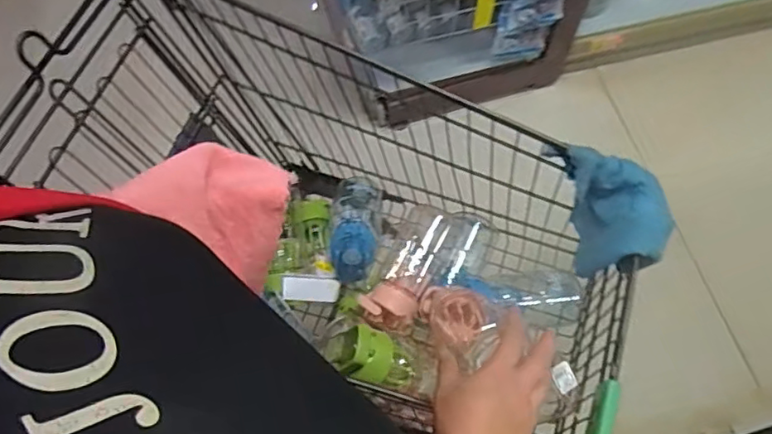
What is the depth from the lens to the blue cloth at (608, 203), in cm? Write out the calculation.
Edges: (550, 145), (587, 278)
True span across the view ≈ 16.8 cm
Apparent span = √((587 − 550)² + (278 − 145)²) = 138 px
Focal length ≈ 580 px
Distance from the camera = focal length × true span / apparent span = 580 × 16.8 / 138 = 70.6 cm
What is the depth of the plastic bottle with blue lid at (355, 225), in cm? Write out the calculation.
Edges: (359, 176), (349, 286)
True span across the view ≈ 17.4 cm
Apparent span = √((359 − 349)² + (286 − 176)²) = 110 px
Distance from the camera = focal length × true span / apparent span = 580 × 17.4 / 110 = 91.7 cm
